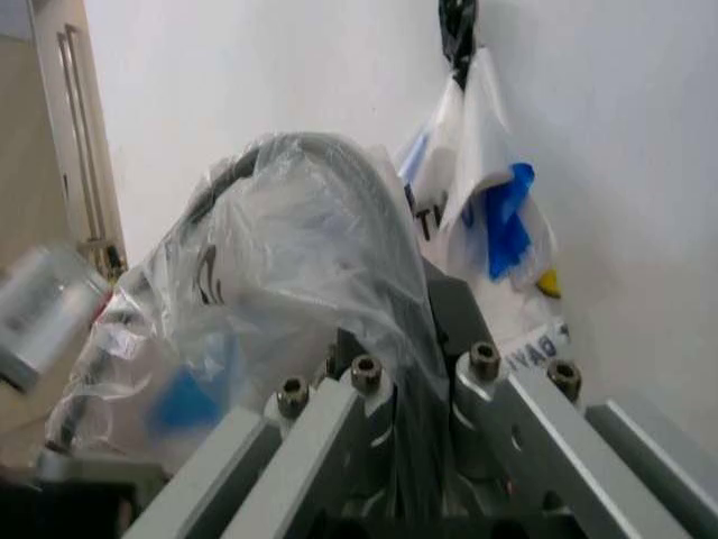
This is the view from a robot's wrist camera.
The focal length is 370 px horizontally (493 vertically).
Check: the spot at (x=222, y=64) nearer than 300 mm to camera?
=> nope
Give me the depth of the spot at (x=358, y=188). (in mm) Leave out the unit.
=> 129
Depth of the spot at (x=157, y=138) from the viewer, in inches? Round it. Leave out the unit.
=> 28
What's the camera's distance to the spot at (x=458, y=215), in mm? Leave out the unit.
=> 343
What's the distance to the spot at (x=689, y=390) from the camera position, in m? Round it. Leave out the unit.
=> 0.36
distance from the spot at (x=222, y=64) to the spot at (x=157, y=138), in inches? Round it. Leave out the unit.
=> 8
